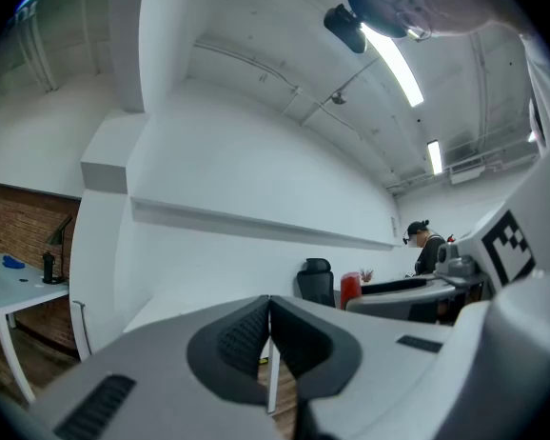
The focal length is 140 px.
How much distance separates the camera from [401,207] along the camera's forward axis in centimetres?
363.8

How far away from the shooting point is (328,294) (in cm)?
145.2

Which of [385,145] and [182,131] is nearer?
[182,131]

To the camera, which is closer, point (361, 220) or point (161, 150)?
point (161, 150)

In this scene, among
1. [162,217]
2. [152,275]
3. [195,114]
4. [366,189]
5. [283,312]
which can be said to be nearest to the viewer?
[283,312]

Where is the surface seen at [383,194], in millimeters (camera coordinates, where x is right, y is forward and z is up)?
(2809, 3190, 672)

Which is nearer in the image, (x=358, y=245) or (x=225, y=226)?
(x=225, y=226)

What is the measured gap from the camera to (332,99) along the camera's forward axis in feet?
4.351

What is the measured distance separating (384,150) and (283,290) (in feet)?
10.846

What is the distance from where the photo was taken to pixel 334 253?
1880 mm

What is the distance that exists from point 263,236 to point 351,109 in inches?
89.78

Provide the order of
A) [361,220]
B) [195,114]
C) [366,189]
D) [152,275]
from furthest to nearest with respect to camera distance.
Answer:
[366,189] > [361,220] > [195,114] > [152,275]

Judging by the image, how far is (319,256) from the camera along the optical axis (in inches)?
67.60

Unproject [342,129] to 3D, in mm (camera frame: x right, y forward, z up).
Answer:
(1067, 1971, 1456)

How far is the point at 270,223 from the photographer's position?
1.380 m

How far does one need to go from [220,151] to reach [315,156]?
4.263 ft

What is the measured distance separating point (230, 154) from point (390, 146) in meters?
3.085

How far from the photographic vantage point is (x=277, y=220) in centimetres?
132.5

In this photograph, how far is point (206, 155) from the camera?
43.38 inches

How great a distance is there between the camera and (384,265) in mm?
2761

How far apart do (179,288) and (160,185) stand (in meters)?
0.792

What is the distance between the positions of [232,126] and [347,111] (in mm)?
1774

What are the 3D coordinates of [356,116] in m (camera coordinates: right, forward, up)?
(1.297, 1.851, 1.659)
